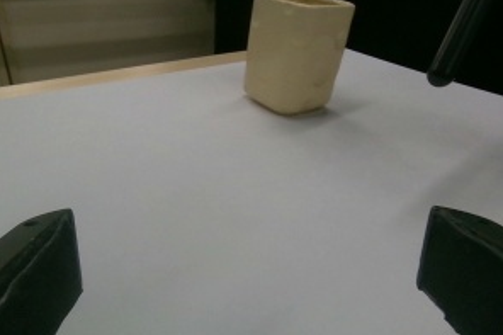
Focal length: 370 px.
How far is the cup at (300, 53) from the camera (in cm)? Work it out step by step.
Physical span ≈ 9.9 cm
Endpoints: (247, 47), (341, 59)
Span in pixels = sqrt((341 - 247)^2 + (59 - 47)^2) = 95 px
Distance from the camera = focal length * physical span / span in pixels = 370 * 9.9 / 95 = 38.6 cm
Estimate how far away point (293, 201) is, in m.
0.273
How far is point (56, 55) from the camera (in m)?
1.434
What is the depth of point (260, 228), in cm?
24.5
